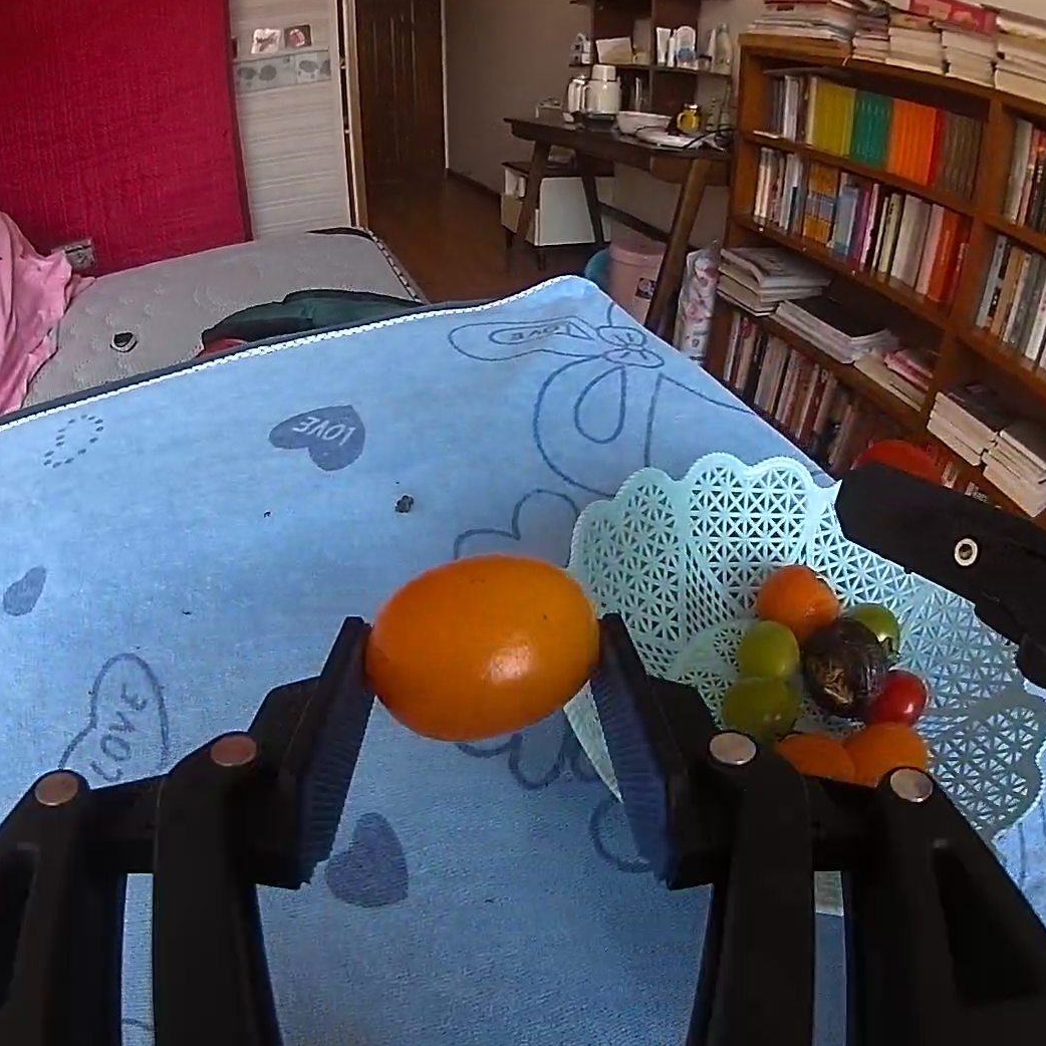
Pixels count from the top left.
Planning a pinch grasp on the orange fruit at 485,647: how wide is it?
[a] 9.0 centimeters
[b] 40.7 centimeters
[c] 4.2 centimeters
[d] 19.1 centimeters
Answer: c
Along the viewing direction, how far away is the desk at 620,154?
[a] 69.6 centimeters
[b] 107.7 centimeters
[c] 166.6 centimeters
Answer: c
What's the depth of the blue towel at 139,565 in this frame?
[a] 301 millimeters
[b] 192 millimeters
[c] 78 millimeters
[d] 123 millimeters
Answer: a
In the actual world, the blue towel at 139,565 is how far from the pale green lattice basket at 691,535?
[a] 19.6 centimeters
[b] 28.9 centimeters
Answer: b
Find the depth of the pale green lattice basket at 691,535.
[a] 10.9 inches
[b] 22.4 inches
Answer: a
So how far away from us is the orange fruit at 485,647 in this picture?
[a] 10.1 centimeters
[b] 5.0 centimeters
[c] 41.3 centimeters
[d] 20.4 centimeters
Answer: a
